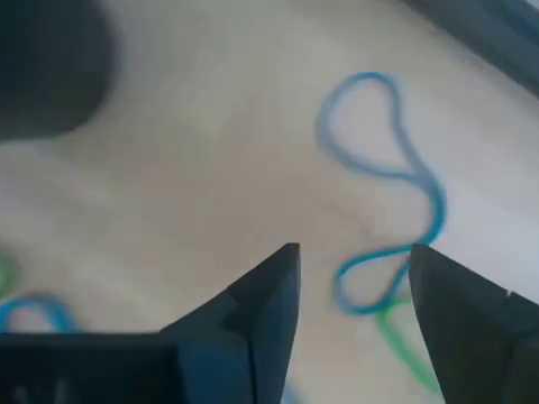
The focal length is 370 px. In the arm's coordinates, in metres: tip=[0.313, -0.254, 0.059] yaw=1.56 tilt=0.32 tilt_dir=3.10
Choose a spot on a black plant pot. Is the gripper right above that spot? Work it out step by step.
Black plant pot: at (53, 99)
Spot straight below the gripper: (342, 233)
Offset right in the image: about -0.114 m
Offset up in the image: about 0.056 m
Image right, in the arm's axes = (cos(yaw), sin(yaw)) = (cos(1.56), sin(1.56)) = (0.011, 1.000)
Image up, in the arm's axes = (-sin(yaw), cos(yaw)) = (-1.000, 0.011)
Move = offset right * image right + offset up * image up = -0.114 * (0.011, 1.000) + 0.056 * (-1.000, 0.011) = (-0.057, -0.113) m
New position = tip + move = (0.313, -0.254) + (-0.057, -0.113) = (0.256, -0.367) m
Distance to move = sqrt((-0.057)^2 + (-0.113)^2) = 0.127 m
Lined up (within 0.02 m)? 0.127 >= 0.02, so no
